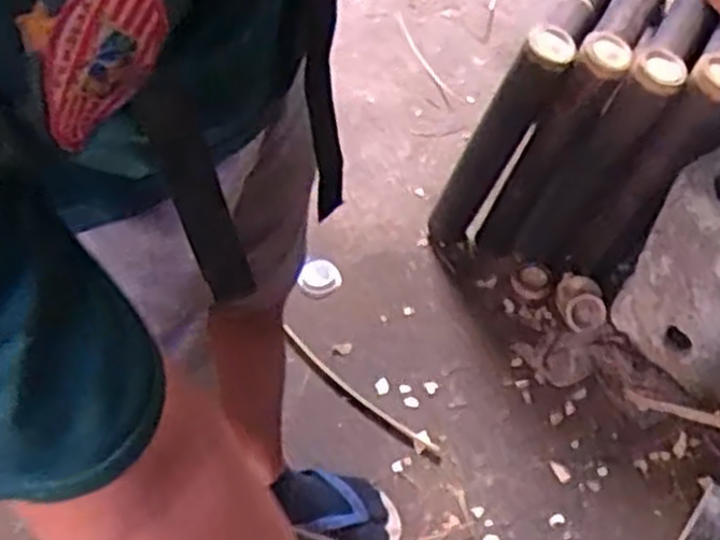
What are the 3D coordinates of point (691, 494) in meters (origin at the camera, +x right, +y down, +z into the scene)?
(0.513, 0.348, 1.304)

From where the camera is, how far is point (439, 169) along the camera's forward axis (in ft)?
5.95

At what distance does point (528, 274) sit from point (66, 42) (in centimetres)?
135.1

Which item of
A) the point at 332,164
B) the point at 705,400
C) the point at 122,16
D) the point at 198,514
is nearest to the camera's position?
the point at 122,16

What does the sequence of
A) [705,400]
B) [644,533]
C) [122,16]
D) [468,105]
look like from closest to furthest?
[122,16] → [644,533] → [705,400] → [468,105]

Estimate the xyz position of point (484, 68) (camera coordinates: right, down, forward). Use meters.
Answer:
(0.298, -0.480, 2.039)

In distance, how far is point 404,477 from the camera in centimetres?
134.1

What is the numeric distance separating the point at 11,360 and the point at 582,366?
124.0cm

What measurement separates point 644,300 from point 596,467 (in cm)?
27.5

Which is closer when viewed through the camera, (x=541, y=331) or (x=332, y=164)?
(x=332, y=164)

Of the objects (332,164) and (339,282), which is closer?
(332,164)

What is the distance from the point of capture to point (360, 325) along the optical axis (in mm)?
1543

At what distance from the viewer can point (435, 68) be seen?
2.01 metres

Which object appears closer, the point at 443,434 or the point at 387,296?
the point at 443,434

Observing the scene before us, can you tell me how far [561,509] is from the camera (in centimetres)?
130.2

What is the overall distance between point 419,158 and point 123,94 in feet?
5.04

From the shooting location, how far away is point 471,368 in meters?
1.46

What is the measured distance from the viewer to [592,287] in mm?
1490

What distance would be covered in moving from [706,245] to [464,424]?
473mm

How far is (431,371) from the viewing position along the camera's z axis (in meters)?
1.46

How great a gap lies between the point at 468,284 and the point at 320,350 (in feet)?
0.99

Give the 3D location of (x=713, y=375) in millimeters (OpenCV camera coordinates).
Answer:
(584, 175, 1394)

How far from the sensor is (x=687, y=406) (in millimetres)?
1375
